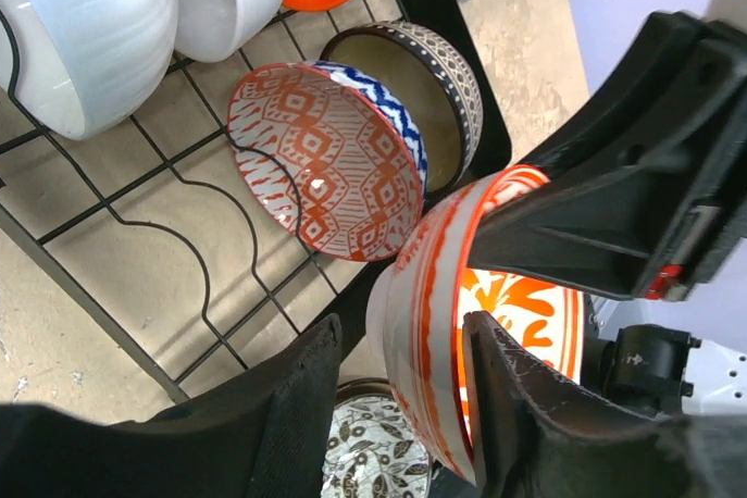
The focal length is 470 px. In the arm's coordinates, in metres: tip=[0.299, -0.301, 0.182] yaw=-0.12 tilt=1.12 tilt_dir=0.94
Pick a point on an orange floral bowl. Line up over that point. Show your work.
Orange floral bowl: at (428, 290)
Going straight down, the gripper lands at: (409, 320)
Offset right in the picture ≈ -0.005 m (as if seen from straight overhead; perspective puts the point's pixel right of the landing spot)
Offset up in the picture ≈ 0.010 m
Picture right, in the arm's axes = (cos(yaw), sin(yaw)) = (cos(-0.12), sin(-0.12)) = (0.993, -0.120)
Picture up, in the arm's axes = (-sin(yaw), cos(yaw)) = (0.120, 0.993)
Move = offset right × picture right + offset up × picture up = -0.005 × (0.993, -0.120) + 0.010 × (0.120, 0.993) = (-0.004, 0.011) m
New position = tip + move = (0.299, -0.301) + (-0.004, 0.011) = (0.295, -0.290) m
Distance to move = √((-0.004)² + 0.011²) = 0.012 m
Lined up before the move (within 0.02 m)? 0.012 < 0.02, so yes
